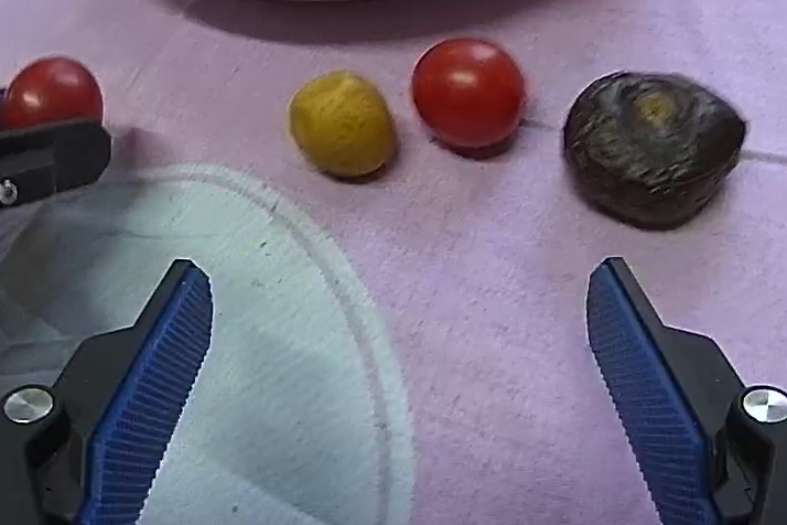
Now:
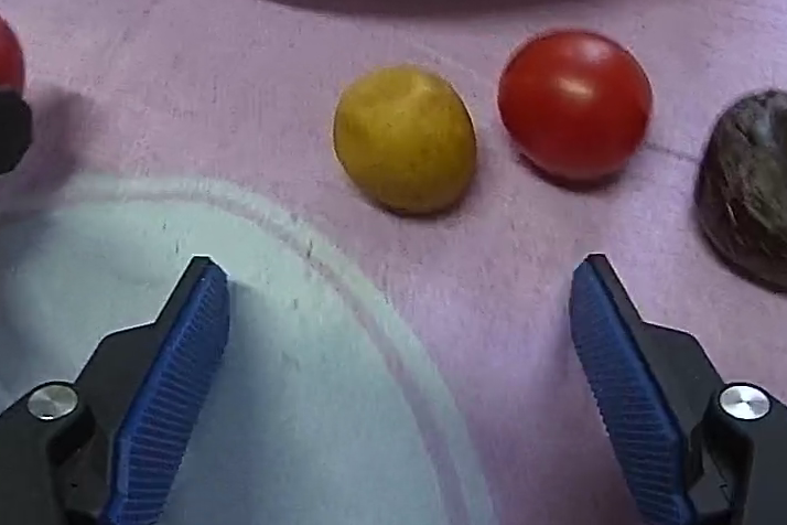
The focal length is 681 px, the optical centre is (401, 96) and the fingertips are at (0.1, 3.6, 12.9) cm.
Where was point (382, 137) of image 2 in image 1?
[319, 118]
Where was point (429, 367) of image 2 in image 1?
[358, 284]
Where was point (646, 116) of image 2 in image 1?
[521, 97]
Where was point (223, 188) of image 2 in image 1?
[213, 169]
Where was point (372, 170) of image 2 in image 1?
[314, 145]
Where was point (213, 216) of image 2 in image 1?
[205, 190]
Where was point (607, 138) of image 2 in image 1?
[490, 115]
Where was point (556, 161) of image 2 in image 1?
[452, 135]
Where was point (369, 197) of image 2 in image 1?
[318, 169]
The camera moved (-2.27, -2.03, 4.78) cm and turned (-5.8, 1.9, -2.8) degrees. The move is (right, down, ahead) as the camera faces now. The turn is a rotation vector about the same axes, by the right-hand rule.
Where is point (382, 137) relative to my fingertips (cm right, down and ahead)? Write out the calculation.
Match in image 1: (319, 118)
Lens distortion: small
With the camera's turn undone = (319, 118) rotated by (5.8, -1.9, 2.8) degrees = (296, 44)
Disparity in y = 44 - 137 = -93 px
Pixels from centre = 44 - 96 = -52 px
Depth = (focal length * move down - pixels from centre * move ahead) / disparity = (681 * (-2.03) - (-52) * 4.78) / (-93) = (-1382.43 - (-248.56)) / (-93) = -1133.87 / (-93) = 12.2 cm
Right of the camera = (x - centre x) * depth / focal length = (382 - 401) * 12.2 / 681 = -0.3 cm
Down from the camera = (y - centre y) * depth / focal length = (137 - 96) * 12.2 / 681 = 0.7 cm
Offset = (right, down, depth) - fingertips = (-0.3, 0.7, 12.2) - (0.1, 3.6, 12.9) = (-0.4, -2.9, -0.7) cm
If I closed now, would that point be between the fingertips? no
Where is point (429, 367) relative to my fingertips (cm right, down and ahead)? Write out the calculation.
Match in image 1: (358, 284)
Lens distortion: small
With the camera's turn undone = (358, 284) rotated by (5.8, -1.9, 2.8) degrees = (329, 209)
Disparity in y = 209 - 367 = -158 px
Pixels from centre = 209 - 96 = 113 px
Depth = (focal length * move down - pixels from centre * move ahead) / disparity = (681 * (-2.03) - 113 * 4.78) / (-158) = (-1382.43 - 540.14) / (-158) = -1922.57 / (-158) = 12.2 cm
Right of the camera: about 0.5 cm
Down from the camera: about 5.2 cm
Offset = (right, down, depth) - fingertips = (0.5, 5.2, 12.2) - (0.1, 3.6, 12.9) = (0.4, 1.6, -0.7) cm
If I closed now, would that point be between the fingertips? maybe
